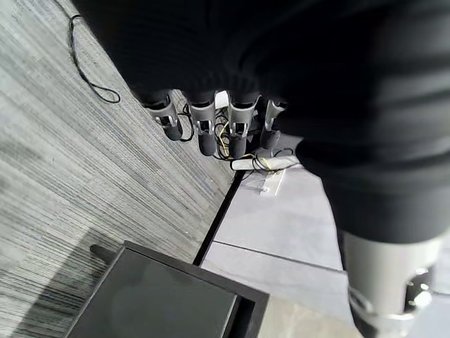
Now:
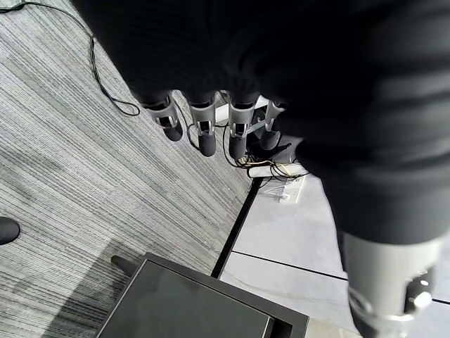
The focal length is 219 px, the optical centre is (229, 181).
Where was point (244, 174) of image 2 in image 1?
[227, 167]
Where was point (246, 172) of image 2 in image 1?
[229, 164]
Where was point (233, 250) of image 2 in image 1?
[214, 240]
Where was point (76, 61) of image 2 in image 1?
[54, 43]
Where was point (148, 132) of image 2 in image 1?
[128, 121]
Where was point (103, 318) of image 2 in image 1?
[81, 306]
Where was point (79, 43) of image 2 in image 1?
[57, 24]
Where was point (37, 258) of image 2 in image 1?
[12, 246]
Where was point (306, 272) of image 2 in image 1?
[281, 259]
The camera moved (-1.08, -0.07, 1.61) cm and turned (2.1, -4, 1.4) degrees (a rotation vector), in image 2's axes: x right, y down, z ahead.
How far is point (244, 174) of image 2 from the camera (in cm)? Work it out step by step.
Same point in image 1: (227, 167)
Lens distortion: small
Without the rotation = (227, 167) rotated by (-2.1, 4, -1.4) degrees = (242, 175)
Shift in x = 242 - 244 = -2 px, too small to triangulate
Estimated depth ≈ 116.0 cm
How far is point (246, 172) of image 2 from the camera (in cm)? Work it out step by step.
Same point in image 1: (229, 164)
Lens distortion: small
Without the rotation = (229, 164) rotated by (-2.1, 4, -1.4) degrees = (244, 172)
Shift in x = 244 - 246 = -2 px, too small to triangulate
Estimated depth ≈ 115.9 cm
